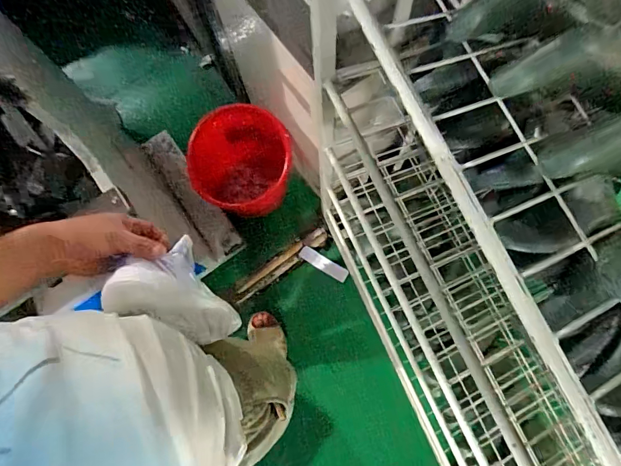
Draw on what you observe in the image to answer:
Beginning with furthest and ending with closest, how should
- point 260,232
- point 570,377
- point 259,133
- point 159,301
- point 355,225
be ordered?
point 260,232 > point 259,133 > point 355,225 > point 159,301 > point 570,377

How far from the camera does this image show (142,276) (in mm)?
504

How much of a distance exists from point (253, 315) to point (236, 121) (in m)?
0.682

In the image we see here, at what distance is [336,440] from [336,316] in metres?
0.441

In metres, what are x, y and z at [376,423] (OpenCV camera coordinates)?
(0.239, 0.686, 1.422)

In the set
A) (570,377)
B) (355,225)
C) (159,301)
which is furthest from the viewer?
(355,225)

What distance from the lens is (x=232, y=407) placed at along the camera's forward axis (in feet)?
1.719

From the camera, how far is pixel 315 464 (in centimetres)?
141.2

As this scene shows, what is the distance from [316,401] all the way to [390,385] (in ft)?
0.942

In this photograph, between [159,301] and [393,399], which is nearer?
[159,301]

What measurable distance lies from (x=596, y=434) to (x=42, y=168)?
0.919 meters

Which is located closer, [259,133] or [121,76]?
[259,133]

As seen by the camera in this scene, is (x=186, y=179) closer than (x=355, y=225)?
No

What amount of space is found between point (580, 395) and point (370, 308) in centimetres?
94.8

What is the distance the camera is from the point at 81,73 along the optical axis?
1737mm

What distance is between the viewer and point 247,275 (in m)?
1.547

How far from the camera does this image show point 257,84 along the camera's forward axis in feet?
5.445

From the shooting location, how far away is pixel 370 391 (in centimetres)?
144.9

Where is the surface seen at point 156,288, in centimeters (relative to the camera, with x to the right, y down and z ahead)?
(-19.1, 7.0, 50.6)

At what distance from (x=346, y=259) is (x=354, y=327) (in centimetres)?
32.6

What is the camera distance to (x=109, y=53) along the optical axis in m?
1.676

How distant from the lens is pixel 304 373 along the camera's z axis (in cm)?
152.2

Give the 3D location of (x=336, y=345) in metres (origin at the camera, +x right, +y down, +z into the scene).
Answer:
(0.099, 0.429, 1.511)
